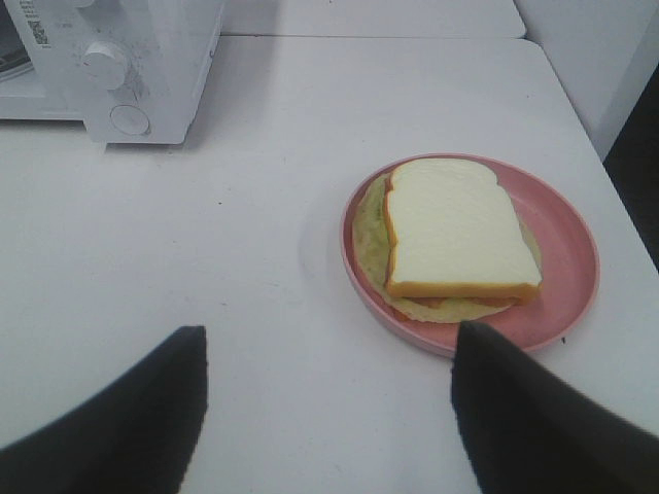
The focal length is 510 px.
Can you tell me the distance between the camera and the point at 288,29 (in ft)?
2.32

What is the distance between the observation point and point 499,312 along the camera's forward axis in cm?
39.9

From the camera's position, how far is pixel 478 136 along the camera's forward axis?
0.56 metres

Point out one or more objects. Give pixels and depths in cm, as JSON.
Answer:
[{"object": "plate", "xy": [561, 242], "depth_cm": 44.6}, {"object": "sandwich", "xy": [458, 232], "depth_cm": 40.1}]

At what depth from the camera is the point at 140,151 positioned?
0.54m

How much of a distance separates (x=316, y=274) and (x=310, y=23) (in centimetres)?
42.8

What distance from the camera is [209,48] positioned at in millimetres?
598

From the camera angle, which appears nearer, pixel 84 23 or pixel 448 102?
pixel 84 23

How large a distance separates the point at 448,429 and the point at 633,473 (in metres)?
0.32

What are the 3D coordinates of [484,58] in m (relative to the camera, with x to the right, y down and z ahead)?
(0.200, -0.218, 0.669)

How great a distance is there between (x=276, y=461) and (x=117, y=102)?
0.34 metres

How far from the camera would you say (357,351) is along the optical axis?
39.3cm

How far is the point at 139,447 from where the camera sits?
80mm

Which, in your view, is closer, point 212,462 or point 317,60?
point 212,462

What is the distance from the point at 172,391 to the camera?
9.5 cm

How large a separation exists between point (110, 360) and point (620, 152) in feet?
1.79

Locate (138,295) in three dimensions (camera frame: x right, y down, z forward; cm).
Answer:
(-15.6, 5.6, 42.3)

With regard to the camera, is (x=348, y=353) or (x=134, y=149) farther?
(x=134, y=149)
